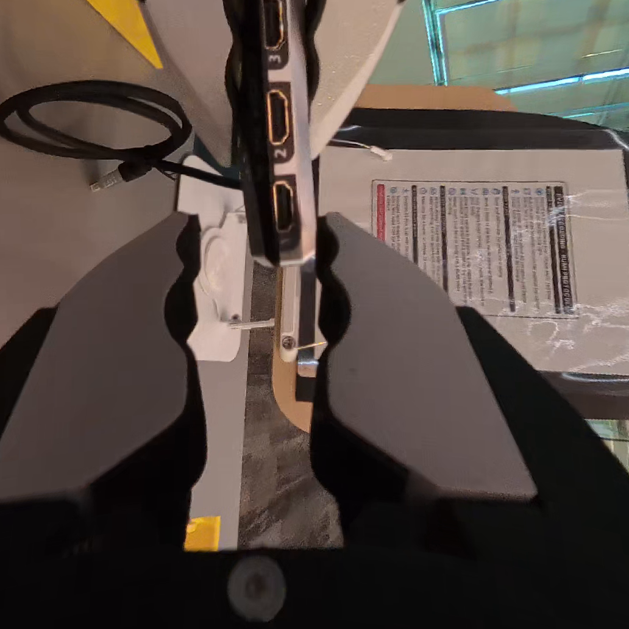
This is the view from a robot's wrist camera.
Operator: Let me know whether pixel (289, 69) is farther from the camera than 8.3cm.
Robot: Yes
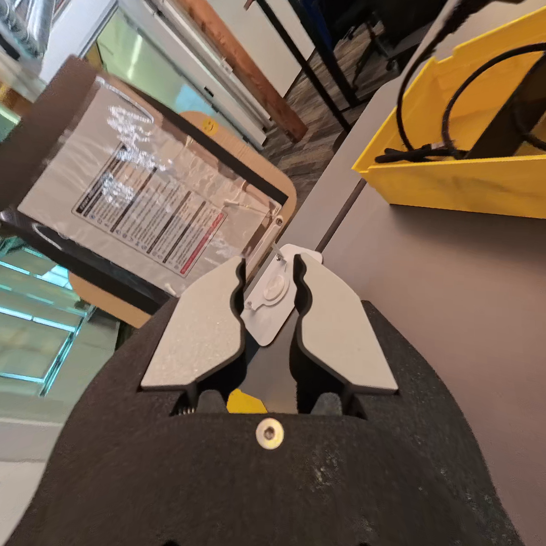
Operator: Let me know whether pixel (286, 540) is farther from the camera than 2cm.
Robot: Yes
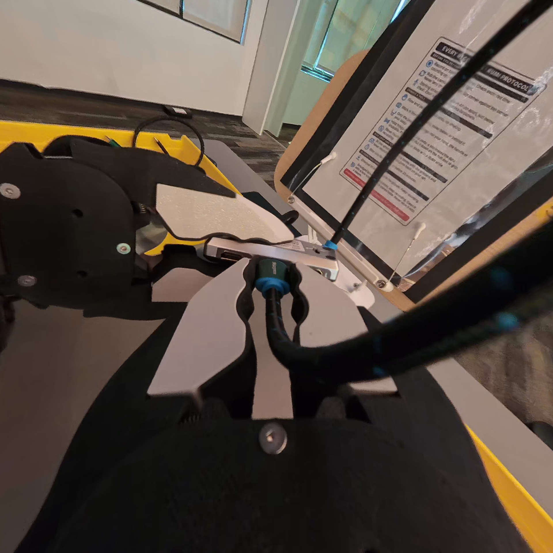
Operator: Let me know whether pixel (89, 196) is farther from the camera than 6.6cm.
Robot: Yes
